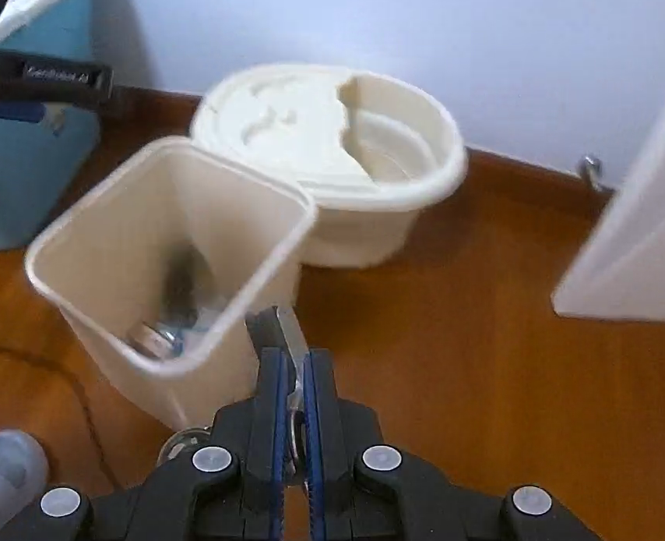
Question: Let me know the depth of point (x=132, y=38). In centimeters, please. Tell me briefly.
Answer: The camera sees point (x=132, y=38) at a depth of 76.3 centimeters.

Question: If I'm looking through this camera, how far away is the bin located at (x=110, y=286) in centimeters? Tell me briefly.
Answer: The bin located at (x=110, y=286) is at a depth of 51.3 centimeters.

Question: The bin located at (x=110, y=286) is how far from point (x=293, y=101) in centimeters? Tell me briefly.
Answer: distance from point (x=293, y=101) to the bin located at (x=110, y=286) is roughly 36.3 centimeters

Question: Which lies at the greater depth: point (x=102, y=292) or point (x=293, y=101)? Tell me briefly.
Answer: Looking at point (x=102, y=292) and point (x=293, y=101), the one further back is point (x=293, y=101).

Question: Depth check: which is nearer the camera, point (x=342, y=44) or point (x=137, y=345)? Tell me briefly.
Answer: From the camera's viewpoint, the closer of point (x=342, y=44) and point (x=137, y=345) is point (x=137, y=345).

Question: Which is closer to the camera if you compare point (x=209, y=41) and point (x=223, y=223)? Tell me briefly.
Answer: Looking at point (x=209, y=41) and point (x=223, y=223), the camera sits closer to point (x=223, y=223).

